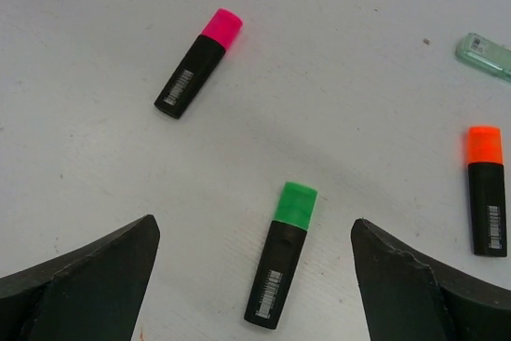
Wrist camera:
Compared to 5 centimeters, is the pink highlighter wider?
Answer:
no
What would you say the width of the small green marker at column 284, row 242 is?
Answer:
approximately 2.6 centimeters
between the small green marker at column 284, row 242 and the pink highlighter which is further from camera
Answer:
the pink highlighter
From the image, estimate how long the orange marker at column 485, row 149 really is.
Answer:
approximately 10.5 centimeters
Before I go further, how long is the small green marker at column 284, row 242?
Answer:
approximately 10.4 centimeters
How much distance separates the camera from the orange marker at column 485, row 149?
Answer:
approximately 28.9 centimeters
